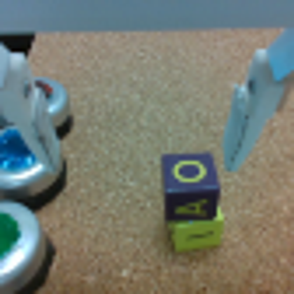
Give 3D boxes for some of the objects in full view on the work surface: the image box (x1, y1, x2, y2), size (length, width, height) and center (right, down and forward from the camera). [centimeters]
yellow-green letter block: [168, 206, 224, 252]; [4.0, 1.4, 3.3]; [3.6, 6.3, 26.8] cm

